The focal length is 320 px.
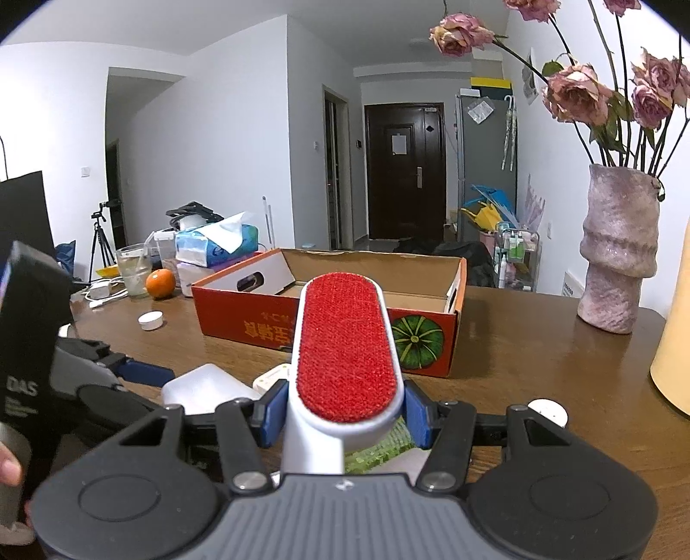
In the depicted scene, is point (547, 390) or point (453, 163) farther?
point (453, 163)

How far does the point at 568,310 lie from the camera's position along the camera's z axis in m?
0.43

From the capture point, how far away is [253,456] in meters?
0.07

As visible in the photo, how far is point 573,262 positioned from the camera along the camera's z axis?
1.11m

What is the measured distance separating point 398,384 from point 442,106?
479.7 centimetres

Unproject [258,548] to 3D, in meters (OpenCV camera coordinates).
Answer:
(-0.014, 0.037, 0.038)

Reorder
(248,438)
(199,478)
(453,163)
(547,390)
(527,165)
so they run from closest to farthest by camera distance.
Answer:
(199,478) < (248,438) < (547,390) < (527,165) < (453,163)

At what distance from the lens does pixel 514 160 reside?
2.33 m

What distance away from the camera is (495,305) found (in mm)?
465

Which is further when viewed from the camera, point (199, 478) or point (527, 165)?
point (527, 165)

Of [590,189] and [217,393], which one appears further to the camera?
[590,189]

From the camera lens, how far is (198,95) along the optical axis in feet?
8.31

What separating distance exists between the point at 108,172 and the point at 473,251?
4.76 meters

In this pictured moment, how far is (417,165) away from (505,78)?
2.00 m

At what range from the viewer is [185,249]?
521mm

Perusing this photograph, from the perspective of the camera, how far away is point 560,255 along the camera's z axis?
4.200ft

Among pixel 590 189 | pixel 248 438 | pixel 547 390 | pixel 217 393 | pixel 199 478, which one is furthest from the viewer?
pixel 590 189

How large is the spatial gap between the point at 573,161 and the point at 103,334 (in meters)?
1.68

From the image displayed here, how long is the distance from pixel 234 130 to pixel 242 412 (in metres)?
3.21

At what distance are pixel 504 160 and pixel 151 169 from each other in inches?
150.47

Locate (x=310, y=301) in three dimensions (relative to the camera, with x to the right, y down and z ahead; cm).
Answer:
(-1.9, -0.5, 17.3)

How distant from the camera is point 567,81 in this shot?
19.4 centimetres

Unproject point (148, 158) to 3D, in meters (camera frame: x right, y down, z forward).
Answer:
(-2.397, -1.850, 3.013)
